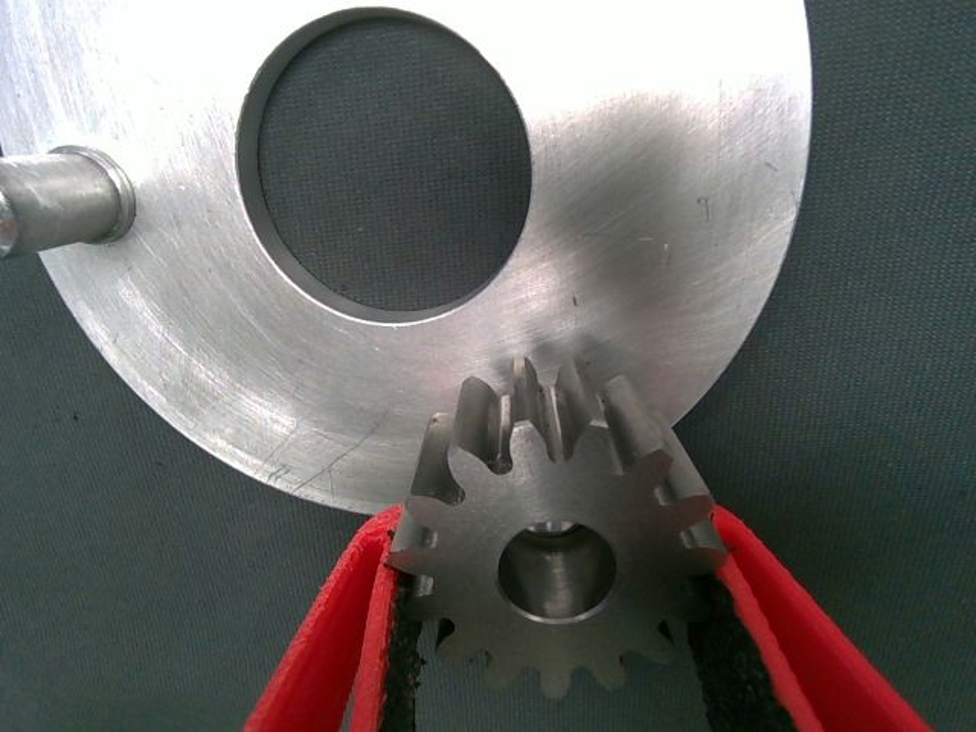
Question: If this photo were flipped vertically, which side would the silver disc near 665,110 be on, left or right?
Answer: Right.

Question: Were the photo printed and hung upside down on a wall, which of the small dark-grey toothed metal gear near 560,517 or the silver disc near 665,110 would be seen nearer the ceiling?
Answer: The small dark-grey toothed metal gear.

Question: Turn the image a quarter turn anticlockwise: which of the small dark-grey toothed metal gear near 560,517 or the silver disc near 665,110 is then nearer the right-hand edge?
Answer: The small dark-grey toothed metal gear.

